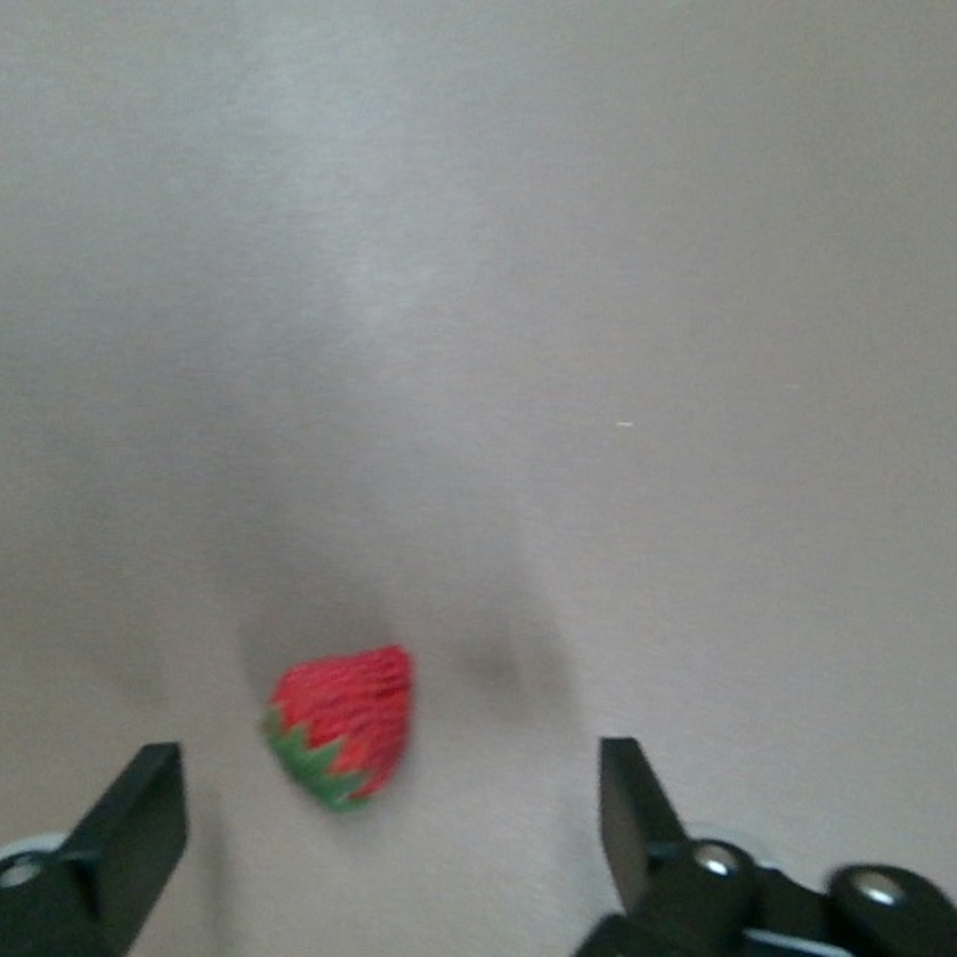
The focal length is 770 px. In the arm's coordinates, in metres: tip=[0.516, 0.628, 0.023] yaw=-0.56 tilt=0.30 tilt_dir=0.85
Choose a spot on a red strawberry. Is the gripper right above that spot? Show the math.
Red strawberry: pixel (333, 726)
Going straight down, the gripper lands at: (393, 757)
Offset right in the picture ≈ -0.012 m
Offset up in the picture ≈ 0.008 m
Picture right, in the arm's axes = (cos(yaw), sin(yaw)) = (cos(-0.56), sin(-0.56)) = (0.847, -0.531)
Picture up, in the arm's axes = (-sin(yaw), cos(yaw)) = (0.531, 0.847)
Move = offset right × picture right + offset up × picture up = -0.012 × (0.847, -0.531) + 0.008 × (0.531, 0.847) = (-0.006, 0.013) m
New position = tip + move = (0.516, 0.628) + (-0.006, 0.013) = (0.510, 0.641) m
Distance to move = √((-0.006)² + 0.013²) = 0.014 m
Lined up (within 0.02 m)? 0.014 < 0.02, so yes
